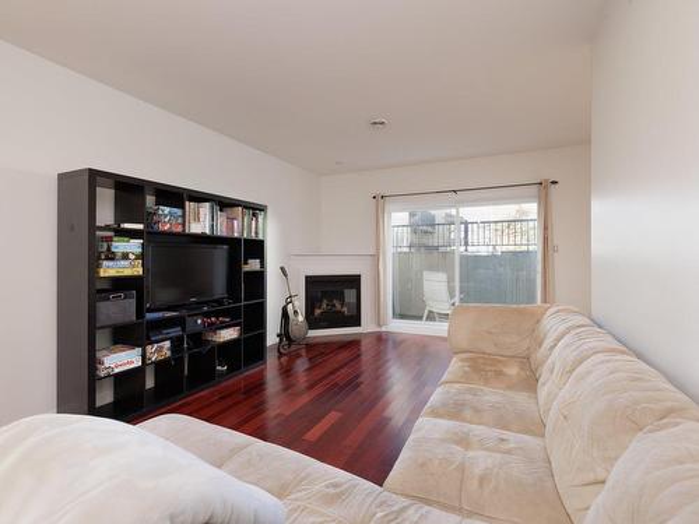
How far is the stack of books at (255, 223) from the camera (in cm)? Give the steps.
Edges: (254, 209), (254, 238)
Real size ≈ 32.8 cm
Size in pixels = 238 − 209 = 29 px
Focal length ≈ 350 px
Distance from the camera = focal length × real size / size in pixels = 350 × 32.8 / 29 = 395.9 cm
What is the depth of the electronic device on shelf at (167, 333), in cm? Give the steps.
Edges: (148, 335), (182, 331)
Real size ≈ 28.8 cm
Size in pixels = √((182 − 148)² + (335 − 331)²) = 34 px
Distance from the camera = focal length × real size / size in pixels = 350 × 28.8 / 34 = 296.5 cm
